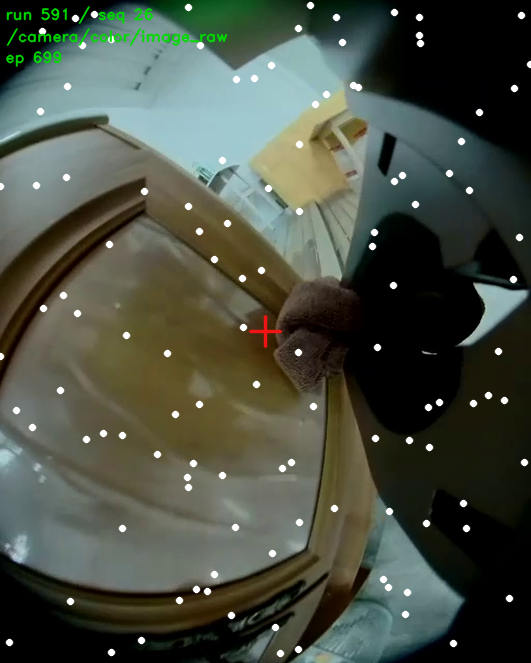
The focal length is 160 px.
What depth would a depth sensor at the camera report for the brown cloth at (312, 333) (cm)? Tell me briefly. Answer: About 8.2 centimetres.
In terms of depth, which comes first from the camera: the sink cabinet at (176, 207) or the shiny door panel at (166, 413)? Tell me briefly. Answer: The shiny door panel is closer.
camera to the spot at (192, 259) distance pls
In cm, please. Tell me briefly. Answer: The spot at (192, 259) sits about 7.4 centimetres away.
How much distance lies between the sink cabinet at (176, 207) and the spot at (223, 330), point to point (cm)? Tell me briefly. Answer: I get 7.5 centimetres.
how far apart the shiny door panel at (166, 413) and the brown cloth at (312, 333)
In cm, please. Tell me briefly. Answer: Around 7.6 centimetres, point to point.
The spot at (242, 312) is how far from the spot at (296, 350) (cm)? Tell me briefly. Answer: Straight line: 3.7 centimetres.
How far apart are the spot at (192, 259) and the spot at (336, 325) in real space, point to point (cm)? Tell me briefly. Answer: About 8.5 centimetres, straight-line.
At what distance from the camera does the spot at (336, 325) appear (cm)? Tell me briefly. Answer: I'd estimate 8.1 centimetres.
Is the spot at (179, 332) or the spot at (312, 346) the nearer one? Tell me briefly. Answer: Should be the spot at (179, 332).
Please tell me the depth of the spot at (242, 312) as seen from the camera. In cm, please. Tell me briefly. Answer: 8.8 centimetres from the camera.
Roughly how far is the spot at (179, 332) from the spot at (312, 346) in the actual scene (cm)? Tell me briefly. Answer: 6.5 centimetres or so.
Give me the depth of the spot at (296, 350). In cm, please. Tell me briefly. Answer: 8.3 centimetres, roughly.
